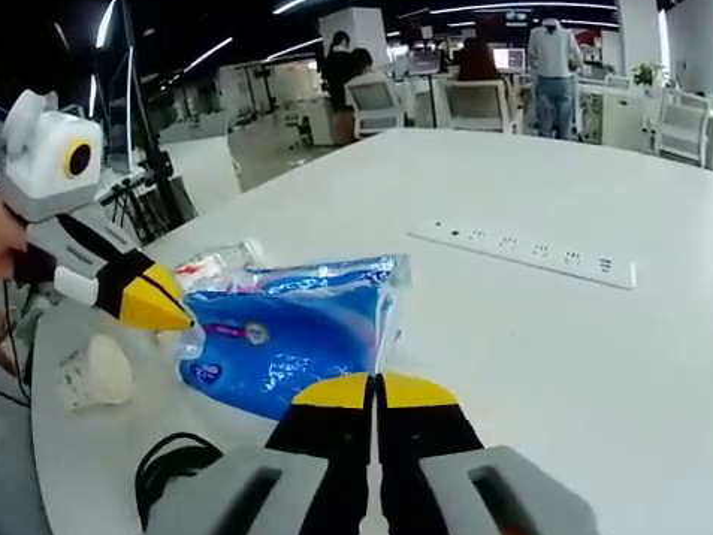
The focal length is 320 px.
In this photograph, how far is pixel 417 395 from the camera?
3.63 inches

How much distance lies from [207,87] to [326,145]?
8.319ft

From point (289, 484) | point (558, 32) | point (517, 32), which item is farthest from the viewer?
point (517, 32)

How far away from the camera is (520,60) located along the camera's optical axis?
2272 mm

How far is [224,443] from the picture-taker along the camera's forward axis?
204 millimetres

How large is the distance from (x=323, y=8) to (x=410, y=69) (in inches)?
120.61

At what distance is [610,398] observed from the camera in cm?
16.4

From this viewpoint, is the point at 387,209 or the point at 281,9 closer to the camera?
the point at 387,209

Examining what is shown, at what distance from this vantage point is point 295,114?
4317 mm

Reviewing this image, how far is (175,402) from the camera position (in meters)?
0.238

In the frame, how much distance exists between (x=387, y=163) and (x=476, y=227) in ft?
1.181

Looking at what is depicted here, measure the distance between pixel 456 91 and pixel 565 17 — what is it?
14.178ft

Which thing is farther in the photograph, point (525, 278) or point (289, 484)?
point (525, 278)

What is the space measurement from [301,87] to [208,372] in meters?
5.572

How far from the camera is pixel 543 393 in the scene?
0.627ft

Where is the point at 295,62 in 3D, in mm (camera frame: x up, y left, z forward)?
(3557, 1114, 4596)

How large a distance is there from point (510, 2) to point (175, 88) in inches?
231.16

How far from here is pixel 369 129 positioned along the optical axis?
2.606 meters

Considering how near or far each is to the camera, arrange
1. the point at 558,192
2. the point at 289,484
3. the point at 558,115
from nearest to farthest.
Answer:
the point at 289,484 < the point at 558,192 < the point at 558,115

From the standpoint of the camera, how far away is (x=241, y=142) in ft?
14.539

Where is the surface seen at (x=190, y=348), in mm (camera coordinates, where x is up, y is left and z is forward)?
(-56, 108, 183)

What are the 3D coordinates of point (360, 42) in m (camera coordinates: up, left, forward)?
(3.899, -0.051, 4.486)

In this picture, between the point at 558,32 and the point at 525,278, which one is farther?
the point at 558,32
